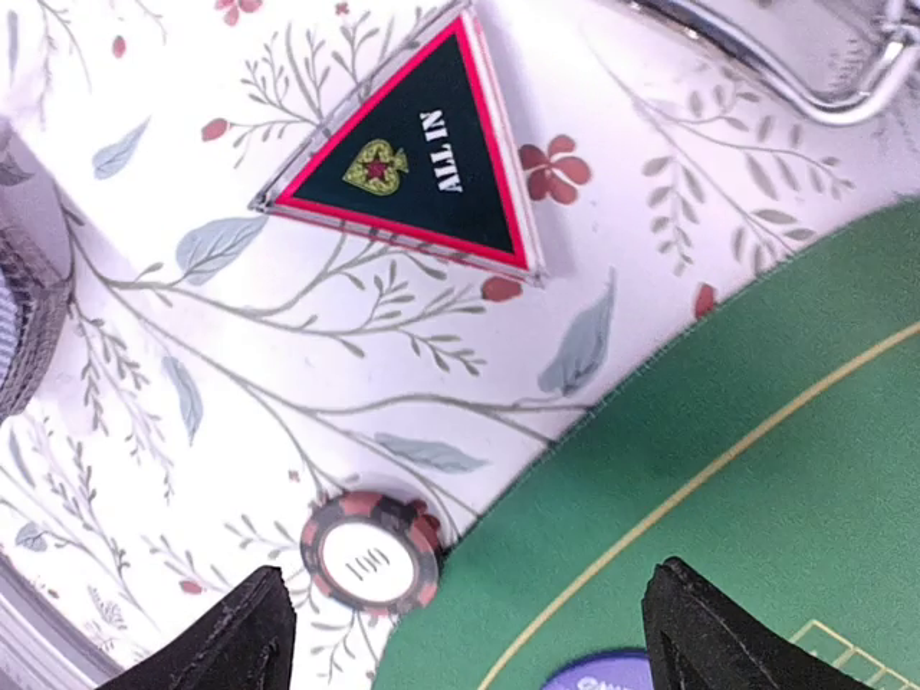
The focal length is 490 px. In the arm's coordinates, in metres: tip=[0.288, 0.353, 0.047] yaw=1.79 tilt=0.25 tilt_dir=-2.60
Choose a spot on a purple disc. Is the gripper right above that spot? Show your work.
Purple disc: pixel (618, 669)
Spot straight below the gripper: (476, 520)
Offset right in the image: about 0.047 m
Offset up in the image: about -0.062 m
Image right, in the arm's axes = (cos(yaw), sin(yaw)) = (cos(1.79), sin(1.79)) = (-0.217, 0.976)
Image up, in the arm's axes = (-sin(yaw), cos(yaw)) = (-0.976, -0.217)
Move = offset right * image right + offset up * image up = 0.047 * (-0.217, 0.976) + (-0.062) * (-0.976, -0.217) = (0.050, 0.059) m
Target = tip + move = (0.288, 0.353) + (0.050, 0.059) = (0.338, 0.412) m
Length of the move = sqrt(0.050^2 + 0.059^2) = 0.077 m
Lined up (within 0.02 m)? 0.077 >= 0.02, so no
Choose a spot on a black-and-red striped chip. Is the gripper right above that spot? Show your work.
Black-and-red striped chip: pixel (371, 552)
Spot straight below the gripper: (476, 520)
Offset right in the image: about -0.027 m
Offset up in the image: about -0.008 m
Image right, in the arm's axes = (cos(yaw), sin(yaw)) = (cos(1.79), sin(1.79)) = (-0.217, 0.976)
Image up, in the arm's axes = (-sin(yaw), cos(yaw)) = (-0.976, -0.217)
Move = offset right * image right + offset up * image up = -0.027 * (-0.217, 0.976) + (-0.008) * (-0.976, -0.217) = (0.014, -0.025) m
Target = tip + move = (0.288, 0.353) + (0.014, -0.025) = (0.302, 0.328) m
Length of the move = sqrt(0.014^2 + (-0.025)^2) = 0.029 m
Lined up (within 0.02 m)? 0.029 >= 0.02, so no
